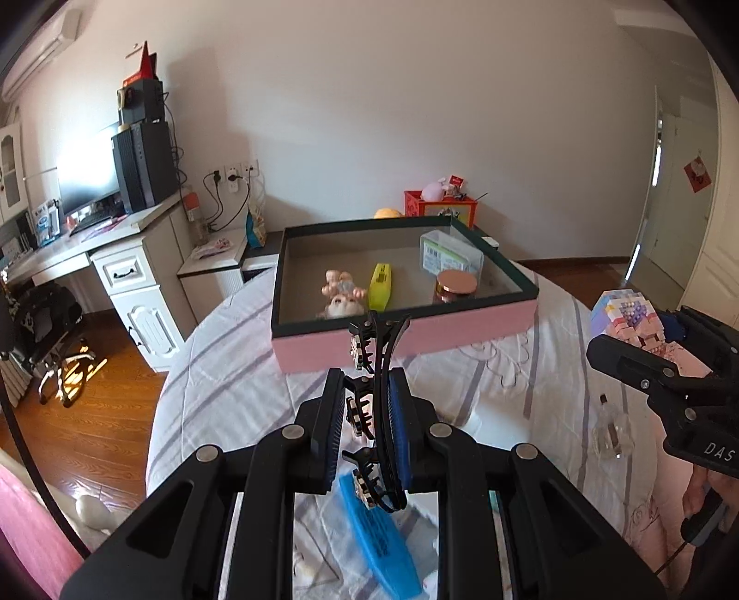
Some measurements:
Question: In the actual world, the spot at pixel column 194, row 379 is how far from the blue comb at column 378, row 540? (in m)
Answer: 0.227 m

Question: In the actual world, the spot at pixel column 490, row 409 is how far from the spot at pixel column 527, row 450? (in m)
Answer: 0.119 m

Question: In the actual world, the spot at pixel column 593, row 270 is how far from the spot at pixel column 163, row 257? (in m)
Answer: 3.012 m

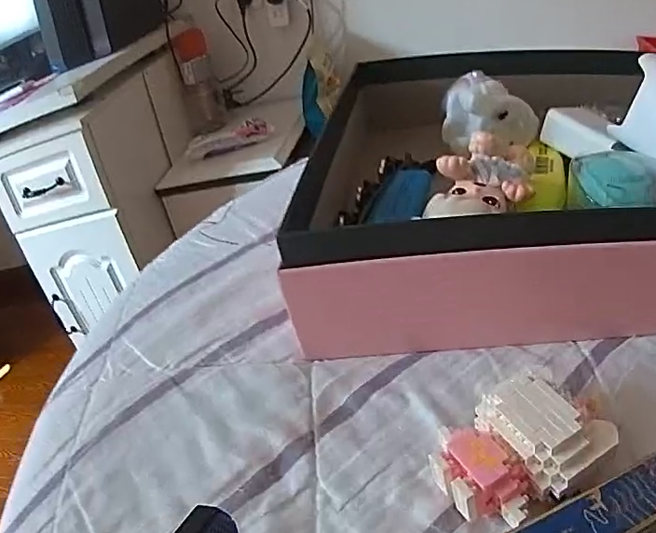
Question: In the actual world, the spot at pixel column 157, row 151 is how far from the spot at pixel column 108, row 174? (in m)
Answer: 0.197 m

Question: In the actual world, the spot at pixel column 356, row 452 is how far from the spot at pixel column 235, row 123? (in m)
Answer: 1.268 m

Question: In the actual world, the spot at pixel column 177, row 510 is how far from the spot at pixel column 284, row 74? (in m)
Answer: 1.338 m

